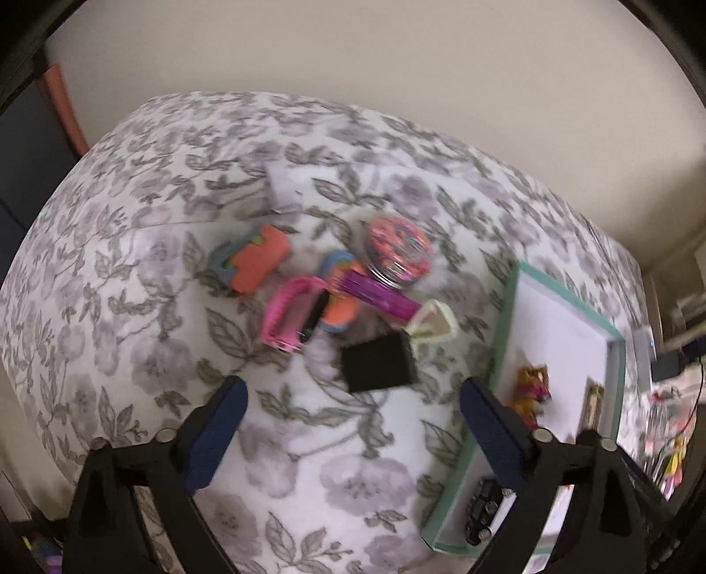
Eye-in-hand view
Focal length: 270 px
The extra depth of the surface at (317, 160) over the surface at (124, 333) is 10.7 cm.
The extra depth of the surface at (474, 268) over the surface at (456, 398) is 5.3 cm.
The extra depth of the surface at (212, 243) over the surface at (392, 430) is 4.6 cm.
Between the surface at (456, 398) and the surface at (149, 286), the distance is 32.0 cm.
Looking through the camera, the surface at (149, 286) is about 22.5 cm away.
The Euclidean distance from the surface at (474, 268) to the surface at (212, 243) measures 27.9 cm.
